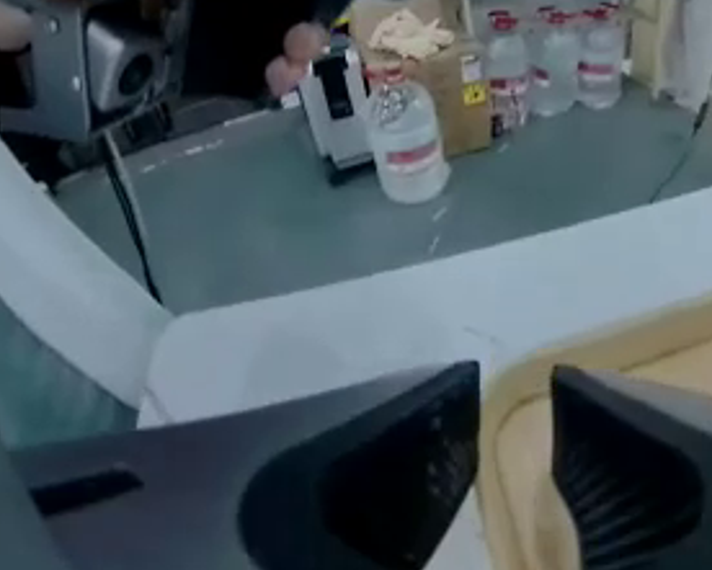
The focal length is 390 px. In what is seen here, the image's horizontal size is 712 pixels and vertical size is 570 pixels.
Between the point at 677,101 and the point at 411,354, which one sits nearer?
the point at 411,354

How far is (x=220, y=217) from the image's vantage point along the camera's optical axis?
5.691 ft

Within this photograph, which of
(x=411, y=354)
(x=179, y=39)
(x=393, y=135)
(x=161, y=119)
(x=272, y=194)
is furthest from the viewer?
(x=161, y=119)

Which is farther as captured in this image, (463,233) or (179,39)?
(463,233)

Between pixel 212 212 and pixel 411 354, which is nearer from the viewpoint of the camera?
pixel 411 354

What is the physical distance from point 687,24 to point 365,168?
1736mm

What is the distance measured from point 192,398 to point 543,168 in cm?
153.6

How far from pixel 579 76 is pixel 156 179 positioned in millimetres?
2258

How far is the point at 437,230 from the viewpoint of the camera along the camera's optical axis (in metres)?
1.374

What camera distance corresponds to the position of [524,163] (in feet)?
4.802

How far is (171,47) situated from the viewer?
14.5cm

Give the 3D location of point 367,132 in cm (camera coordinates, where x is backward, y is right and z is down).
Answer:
(-130.9, 1.9, -51.8)

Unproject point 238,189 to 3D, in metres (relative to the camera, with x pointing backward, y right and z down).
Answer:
(-1.828, -0.545, -0.409)

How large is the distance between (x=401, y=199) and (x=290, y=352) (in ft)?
4.085

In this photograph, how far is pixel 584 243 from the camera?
0.239 metres

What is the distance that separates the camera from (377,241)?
1420mm

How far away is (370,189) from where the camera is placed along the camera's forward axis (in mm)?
1583

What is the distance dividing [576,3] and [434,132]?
1118mm

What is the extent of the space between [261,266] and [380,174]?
0.544 meters

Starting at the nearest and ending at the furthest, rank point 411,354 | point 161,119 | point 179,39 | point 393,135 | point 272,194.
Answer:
point 179,39 < point 411,354 < point 393,135 < point 272,194 < point 161,119

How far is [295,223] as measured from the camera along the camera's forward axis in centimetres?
158.6

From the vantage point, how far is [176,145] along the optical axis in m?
2.243

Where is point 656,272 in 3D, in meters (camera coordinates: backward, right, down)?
(-0.204, 0.192, 0.002)
